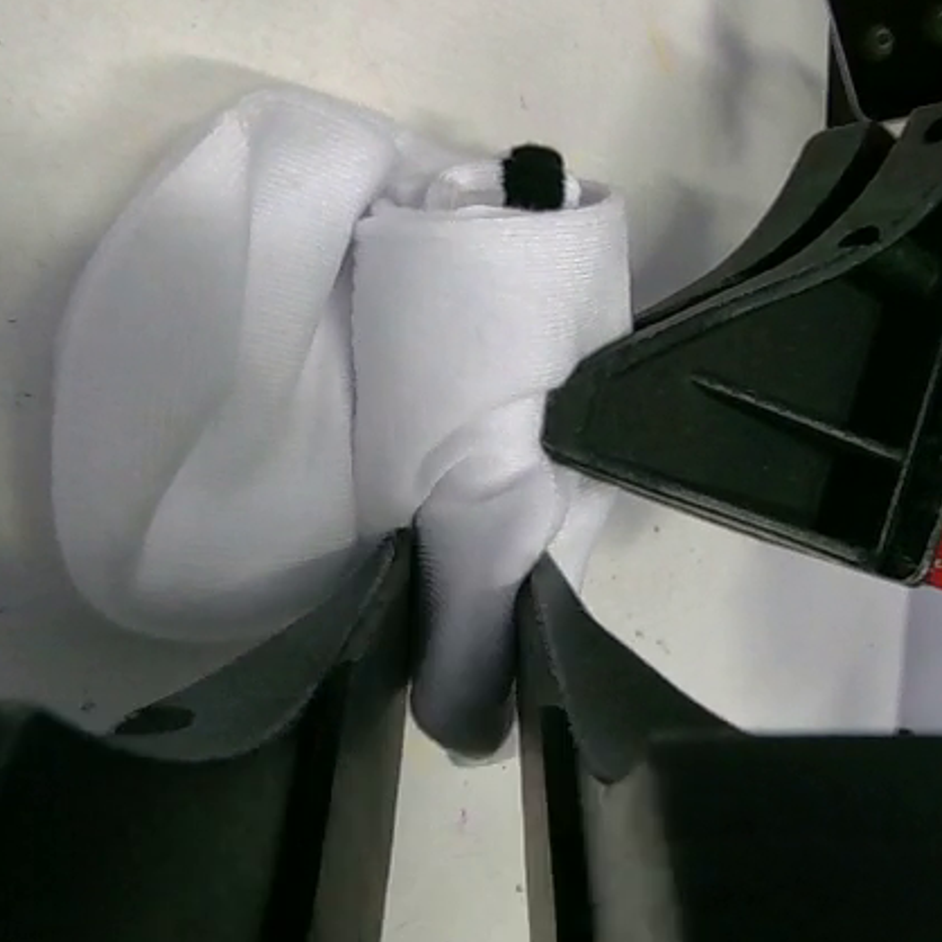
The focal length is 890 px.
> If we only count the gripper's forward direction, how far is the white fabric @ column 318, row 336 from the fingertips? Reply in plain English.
Roughly 2.2 cm ahead of the tips.
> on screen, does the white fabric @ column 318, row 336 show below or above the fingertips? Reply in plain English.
The white fabric @ column 318, row 336 appears above the fingertips in the camera image.
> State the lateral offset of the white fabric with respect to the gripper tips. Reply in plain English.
It's 2.3 cm left.
